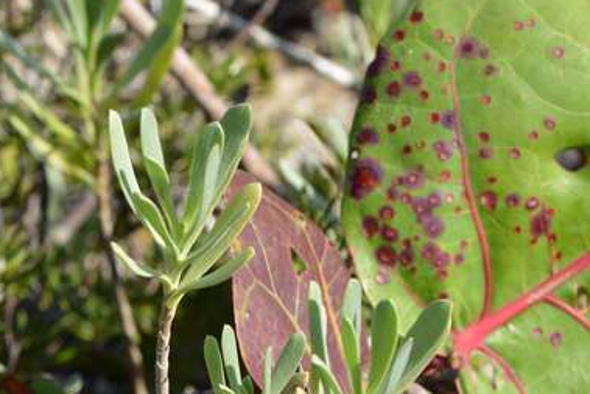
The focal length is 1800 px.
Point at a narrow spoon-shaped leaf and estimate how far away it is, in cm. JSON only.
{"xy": [382, 343], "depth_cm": 49.5}
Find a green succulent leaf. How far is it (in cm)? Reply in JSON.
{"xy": [203, 178], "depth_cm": 50.6}
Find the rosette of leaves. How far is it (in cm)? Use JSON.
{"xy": [196, 207], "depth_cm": 51.1}
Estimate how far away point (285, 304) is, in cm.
59.5
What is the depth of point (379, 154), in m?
0.674
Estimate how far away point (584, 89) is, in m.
0.677
